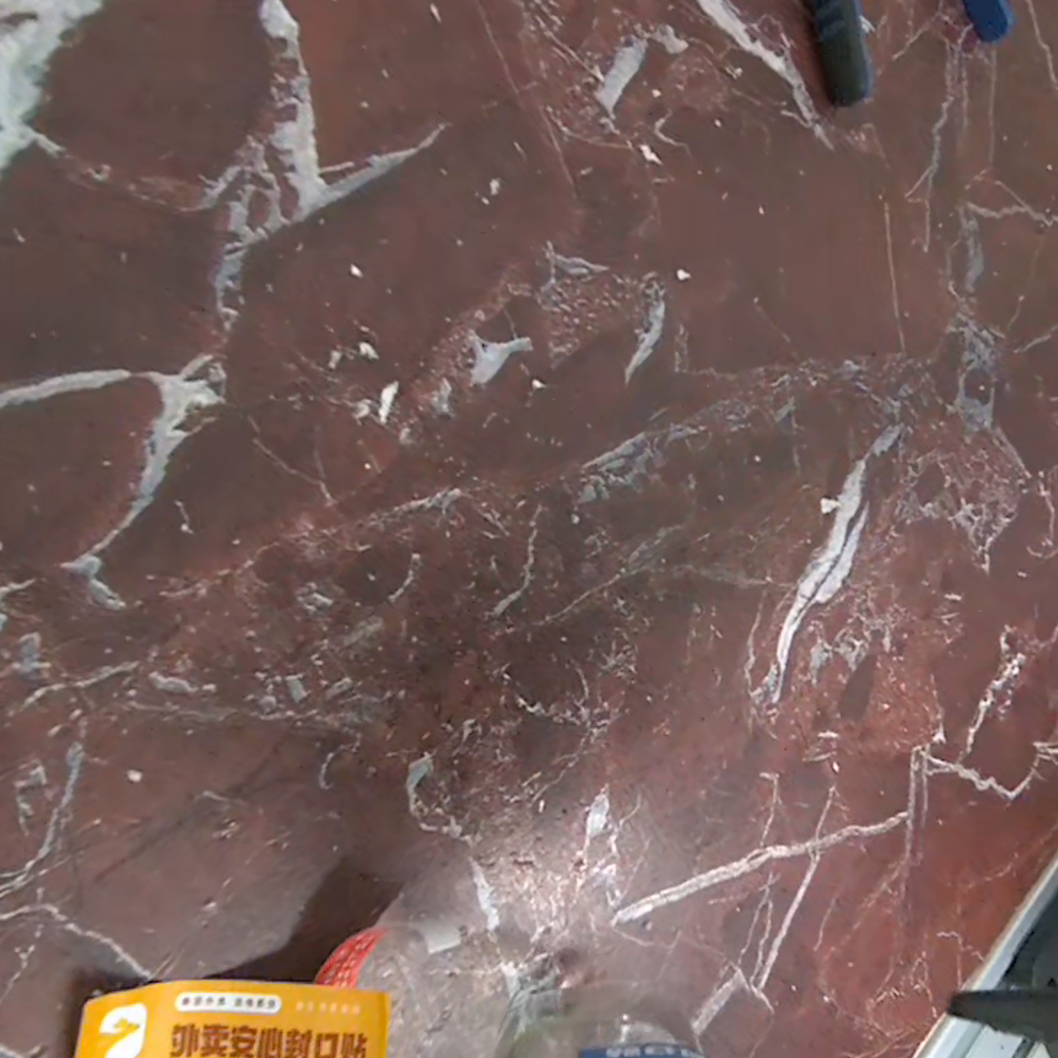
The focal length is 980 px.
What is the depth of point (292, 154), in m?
0.276
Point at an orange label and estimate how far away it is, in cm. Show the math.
Position in the image: (174, 1026)
Edge pixels: (79, 1037), (386, 1029)
Apparent size = sqrt((386 - 79)**2 + (1037 - 1029)**2) = 307 px
Physical size ~ 7.2 cm
Depth = focal length * physical size / apparent size = 980 * 7.2 / 307 = 23.0 cm
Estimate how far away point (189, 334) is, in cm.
25.9
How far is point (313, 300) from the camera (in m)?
0.278
